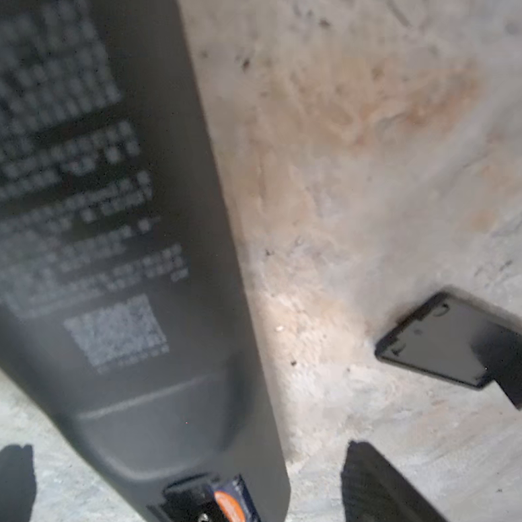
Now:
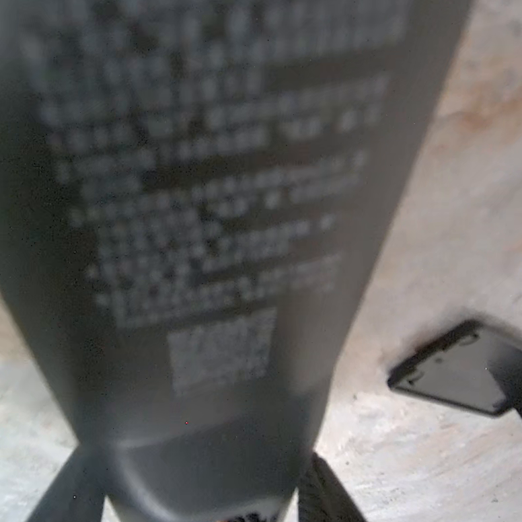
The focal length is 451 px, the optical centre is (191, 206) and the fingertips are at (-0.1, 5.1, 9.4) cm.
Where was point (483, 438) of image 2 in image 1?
[474, 416]
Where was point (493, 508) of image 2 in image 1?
[499, 501]
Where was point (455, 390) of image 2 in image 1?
[438, 362]
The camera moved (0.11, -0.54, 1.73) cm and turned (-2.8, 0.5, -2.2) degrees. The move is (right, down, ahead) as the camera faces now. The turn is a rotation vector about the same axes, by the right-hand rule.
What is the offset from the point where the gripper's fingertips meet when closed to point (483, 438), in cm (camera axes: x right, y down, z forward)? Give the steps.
In image 1: (474, 416)
Lens distortion: small
Corrected for the turn = (474, 416) rotated by (2.8, -0.5, 2.2) degrees = (455, 399)
Parallax in y = 399 - 438 = -39 px
Pixels from centre = 399 - 206 = 193 px
Depth = (focal length * move down - pixels from centre * move ahead) / parallax = (451 * (-0.54) - 193 * 1.73) / (-39) = (-243.54 - 333.89) / (-39) = -577.43 / (-39) = 14.8 cm
Right of the camera ~ 9.6 cm
Down from the camera ~ 7.1 cm
Offset = (right, down, depth) - fingertips = (9.6, 7.1, 14.8) - (-0.1, 5.1, 9.4) = (9.7, 2.0, 5.4) cm
Between the fingers? no
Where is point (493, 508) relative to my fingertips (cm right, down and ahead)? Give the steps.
In image 1: (499, 501)
Lens distortion: small
Corrected for the turn = (499, 501) rotated by (2.8, -0.5, 2.2) degrees = (473, 480)
Parallax in y = 480 - 508 = -28 px
Pixels from centre = 480 - 206 = 274 px
Depth = (focal length * move down - pixels from centre * move ahead) / parallax = (451 * (-0.54) - 274 * 1.73) / (-28) = (-243.54 - 474.02) / (-28) = -717.56 / (-28) = 25.6 cm
Right of the camera ~ 17.3 cm
Down from the camera ~ 16.0 cm
Offset = (right, down, depth) - fingertips = (17.3, 16.0, 25.6) - (-0.1, 5.1, 9.4) = (17.4, 10.9, 16.2) cm
Between the fingers? no
